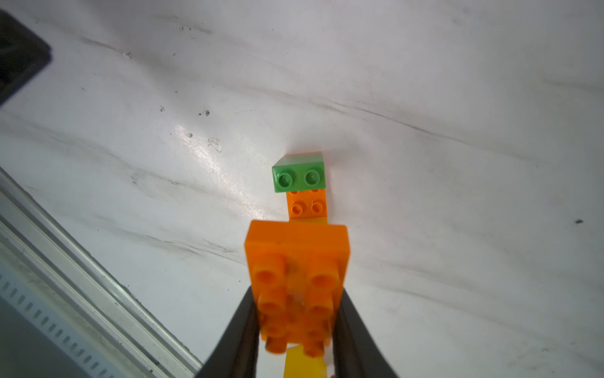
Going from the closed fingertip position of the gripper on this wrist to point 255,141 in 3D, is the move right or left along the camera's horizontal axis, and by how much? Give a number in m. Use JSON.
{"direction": "left", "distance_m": 0.033}

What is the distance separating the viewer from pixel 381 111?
0.519ft

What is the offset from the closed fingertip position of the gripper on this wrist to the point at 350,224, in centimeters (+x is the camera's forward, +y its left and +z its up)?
(8.4, -4.7, 1.6)

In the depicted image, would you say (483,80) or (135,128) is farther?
(135,128)

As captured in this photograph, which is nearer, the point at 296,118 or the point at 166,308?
the point at 296,118

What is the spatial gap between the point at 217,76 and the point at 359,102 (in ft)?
0.364

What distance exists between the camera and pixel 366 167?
0.168 meters

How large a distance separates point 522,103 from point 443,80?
5.7 centimetres

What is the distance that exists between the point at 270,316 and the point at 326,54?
156mm

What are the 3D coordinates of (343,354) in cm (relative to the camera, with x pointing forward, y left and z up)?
(7.2, -1.7, -5.5)

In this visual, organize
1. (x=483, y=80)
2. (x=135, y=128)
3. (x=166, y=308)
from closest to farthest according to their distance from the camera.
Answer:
(x=483, y=80) < (x=135, y=128) < (x=166, y=308)

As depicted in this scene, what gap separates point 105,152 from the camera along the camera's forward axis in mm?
188

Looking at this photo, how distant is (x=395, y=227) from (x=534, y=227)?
0.105m

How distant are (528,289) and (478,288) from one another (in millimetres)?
38

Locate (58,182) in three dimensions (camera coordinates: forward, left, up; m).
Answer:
(0.200, 0.224, -0.001)

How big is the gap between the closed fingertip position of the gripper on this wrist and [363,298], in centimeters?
12.7

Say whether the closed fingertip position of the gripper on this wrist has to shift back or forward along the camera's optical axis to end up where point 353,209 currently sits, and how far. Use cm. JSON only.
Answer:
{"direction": "forward", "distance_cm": 8.1}

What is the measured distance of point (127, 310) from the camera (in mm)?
230

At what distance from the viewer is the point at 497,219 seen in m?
0.167

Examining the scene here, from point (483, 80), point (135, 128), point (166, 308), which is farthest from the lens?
point (166, 308)

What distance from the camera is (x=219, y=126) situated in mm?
173

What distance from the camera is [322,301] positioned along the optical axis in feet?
0.222

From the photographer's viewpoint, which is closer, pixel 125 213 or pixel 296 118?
pixel 296 118

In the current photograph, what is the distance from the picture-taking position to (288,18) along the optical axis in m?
0.151

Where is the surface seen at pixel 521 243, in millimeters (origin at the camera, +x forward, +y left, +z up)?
(169, -182, -47)

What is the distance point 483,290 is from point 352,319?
184mm

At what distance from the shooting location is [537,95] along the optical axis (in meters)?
0.147
